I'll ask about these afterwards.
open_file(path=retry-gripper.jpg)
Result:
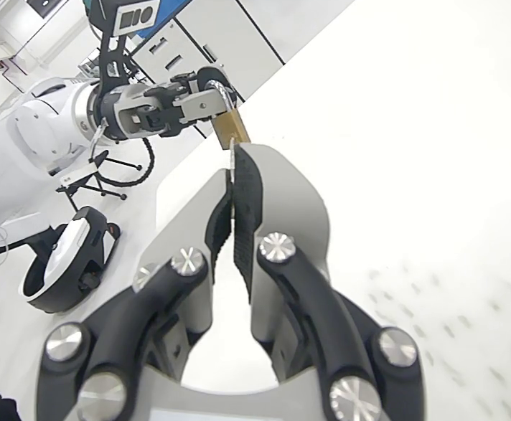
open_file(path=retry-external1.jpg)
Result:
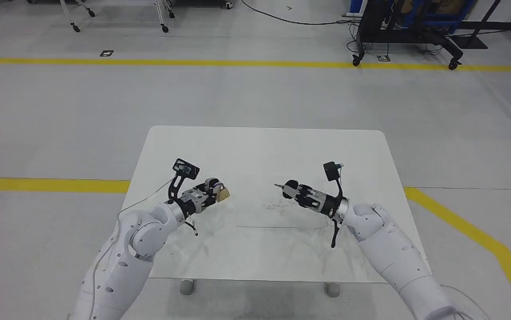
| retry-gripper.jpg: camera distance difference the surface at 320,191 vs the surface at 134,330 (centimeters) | 27.7 |
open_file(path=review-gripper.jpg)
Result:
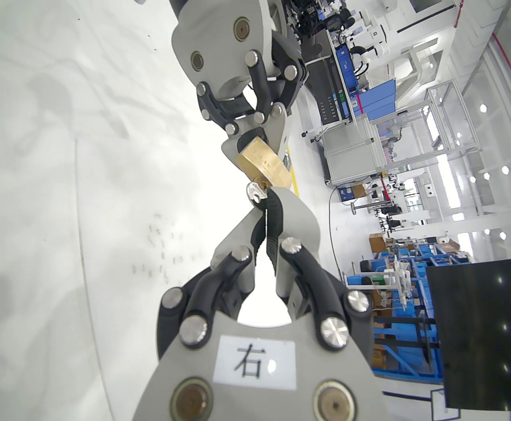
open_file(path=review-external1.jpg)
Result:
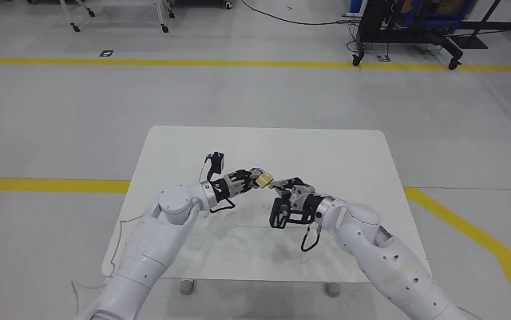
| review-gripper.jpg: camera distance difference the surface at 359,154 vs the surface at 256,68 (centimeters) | 290.7 |
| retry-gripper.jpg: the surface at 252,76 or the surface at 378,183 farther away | surface at 252,76 |
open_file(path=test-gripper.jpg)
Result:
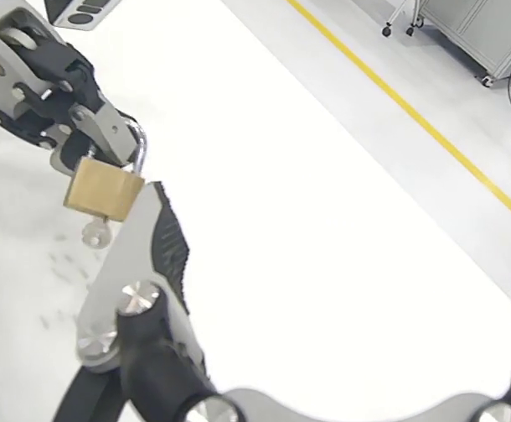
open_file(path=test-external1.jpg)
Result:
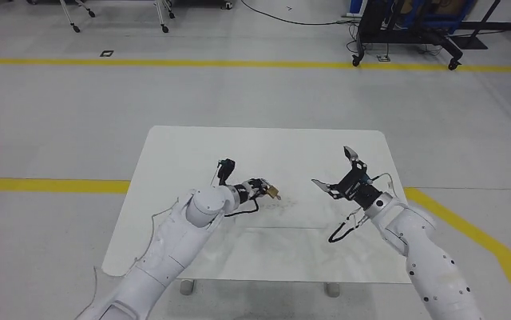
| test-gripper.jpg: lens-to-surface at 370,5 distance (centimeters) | 300.4 |
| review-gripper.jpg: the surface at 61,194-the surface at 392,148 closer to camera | surface at 61,194 |
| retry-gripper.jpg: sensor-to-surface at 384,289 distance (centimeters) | 24.2 |
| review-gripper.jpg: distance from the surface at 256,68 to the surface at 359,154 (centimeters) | 337.4 |
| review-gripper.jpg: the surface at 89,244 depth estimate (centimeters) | 17.8 |
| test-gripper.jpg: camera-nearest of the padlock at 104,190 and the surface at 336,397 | padlock at 104,190 |
